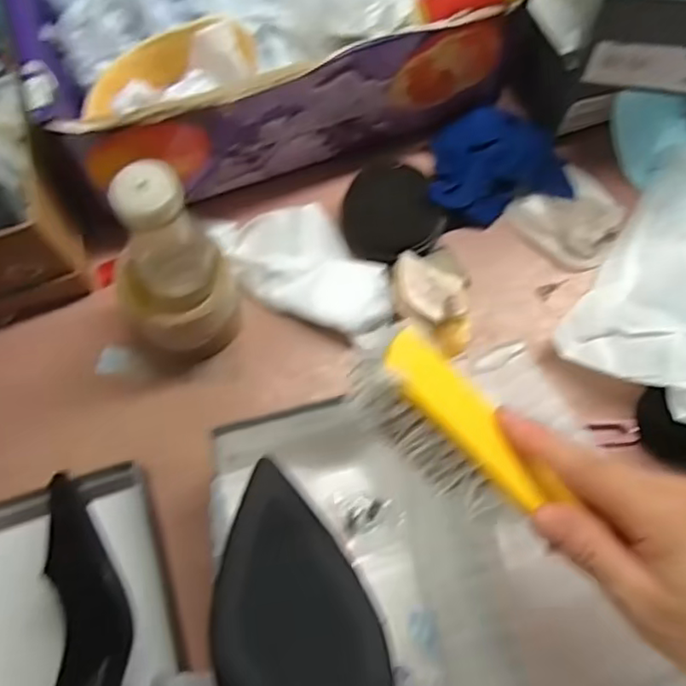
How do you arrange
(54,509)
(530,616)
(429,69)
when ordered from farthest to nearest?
(429,69)
(54,509)
(530,616)

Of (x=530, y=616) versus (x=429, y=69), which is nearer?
(x=530, y=616)

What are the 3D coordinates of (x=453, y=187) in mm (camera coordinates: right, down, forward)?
(98, -138, 572)

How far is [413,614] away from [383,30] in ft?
1.455

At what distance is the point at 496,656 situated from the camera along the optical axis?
0.420 meters

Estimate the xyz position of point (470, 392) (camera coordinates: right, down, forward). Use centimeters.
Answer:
(5.9, 2.3, 30.1)

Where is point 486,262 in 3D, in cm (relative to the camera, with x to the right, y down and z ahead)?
(13.3, -7.5, 60.1)

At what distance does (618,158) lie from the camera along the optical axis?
60.4cm

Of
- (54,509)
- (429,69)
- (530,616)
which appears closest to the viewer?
(530,616)

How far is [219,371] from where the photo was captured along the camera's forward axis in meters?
0.560

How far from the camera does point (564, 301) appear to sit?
0.575 metres

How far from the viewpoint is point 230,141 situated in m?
0.544

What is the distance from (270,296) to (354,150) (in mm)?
173

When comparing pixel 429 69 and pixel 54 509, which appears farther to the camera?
pixel 429 69

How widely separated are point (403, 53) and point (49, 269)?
0.341m

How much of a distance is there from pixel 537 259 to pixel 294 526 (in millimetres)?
386

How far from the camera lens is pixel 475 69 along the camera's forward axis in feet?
1.855

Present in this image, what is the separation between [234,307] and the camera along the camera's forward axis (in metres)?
0.569

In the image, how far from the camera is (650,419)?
51.7 cm

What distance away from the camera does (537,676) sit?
38.3 centimetres

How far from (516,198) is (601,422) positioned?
219mm

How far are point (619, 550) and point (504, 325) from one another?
0.323 metres
